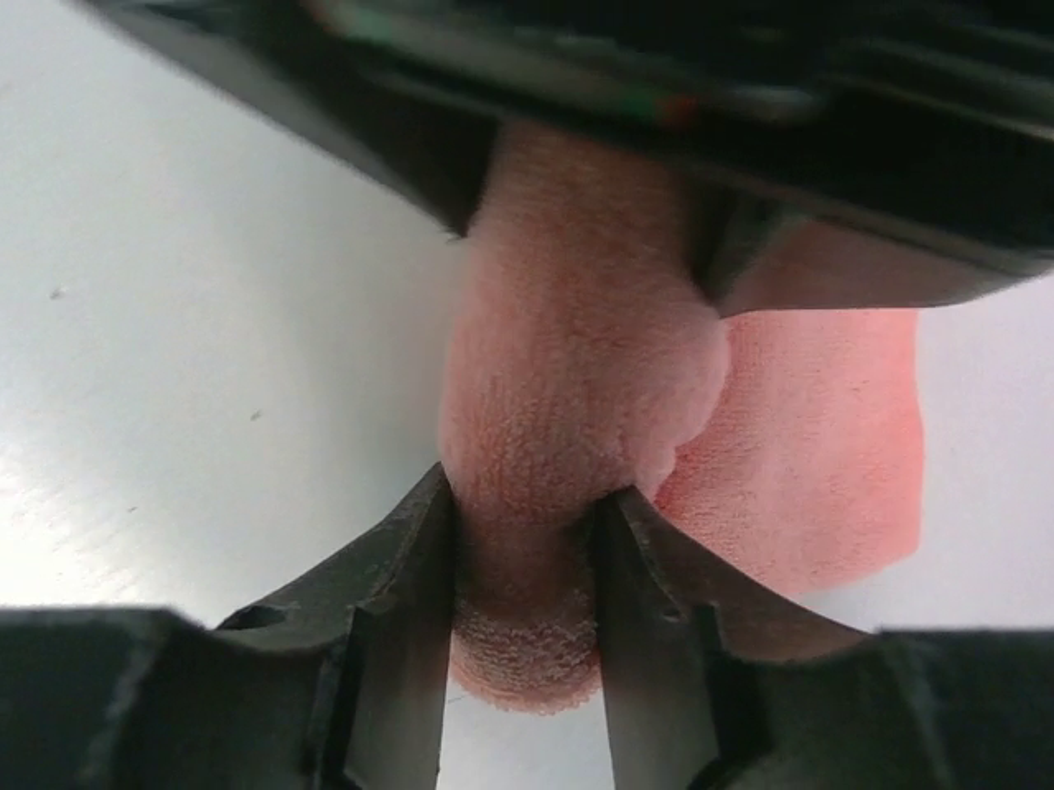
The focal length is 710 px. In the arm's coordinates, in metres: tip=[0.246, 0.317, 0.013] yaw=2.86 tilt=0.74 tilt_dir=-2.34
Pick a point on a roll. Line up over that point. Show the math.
Roll: at (570, 395)
Going straight down, the gripper lands at: (525, 475)
Error right in the picture ≈ -0.004 m
Error up in the picture ≈ 0.025 m
Picture right, in the arm's axes = (cos(yaw), sin(yaw)) = (cos(2.86), sin(2.86)) = (-0.961, 0.278)
Picture up, in the arm's axes = (-sin(yaw), cos(yaw)) = (-0.278, -0.961)
Move = error right × picture right + error up × picture up = -0.004 × (-0.961, 0.278) + 0.025 × (-0.278, -0.961) = (-0.003, -0.025) m
Goal = tip + move = (0.246, 0.317) + (-0.003, -0.025) = (0.243, 0.292) m
Distance to move = √((-0.003)² + (-0.025)²) = 0.025 m
Lined up already (within 0.02 m)? 0.025 ≥ 0.02, so no
